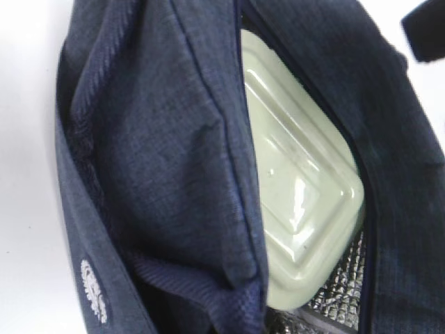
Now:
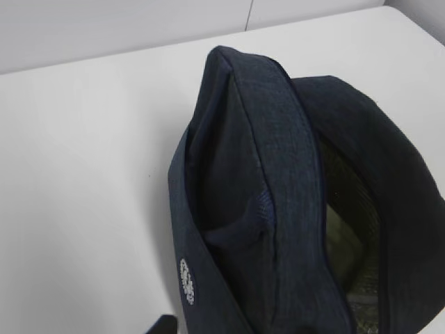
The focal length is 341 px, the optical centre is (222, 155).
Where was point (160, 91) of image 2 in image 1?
out of view
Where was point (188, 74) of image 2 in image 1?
out of view
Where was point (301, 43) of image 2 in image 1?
out of view
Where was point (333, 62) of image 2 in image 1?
out of view
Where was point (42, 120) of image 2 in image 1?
out of view
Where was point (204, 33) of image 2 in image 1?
out of view
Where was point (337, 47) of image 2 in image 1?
out of view
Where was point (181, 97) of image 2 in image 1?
out of view
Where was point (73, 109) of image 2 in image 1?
out of view
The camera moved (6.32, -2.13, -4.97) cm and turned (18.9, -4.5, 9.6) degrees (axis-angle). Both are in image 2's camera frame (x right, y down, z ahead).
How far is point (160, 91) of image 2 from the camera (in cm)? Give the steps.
In image 1: out of view, so can't triangulate
Estimated depth ~ 48.7 cm
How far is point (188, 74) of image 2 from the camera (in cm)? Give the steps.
In image 1: out of view, so can't triangulate
Estimated depth ~ 52.1 cm
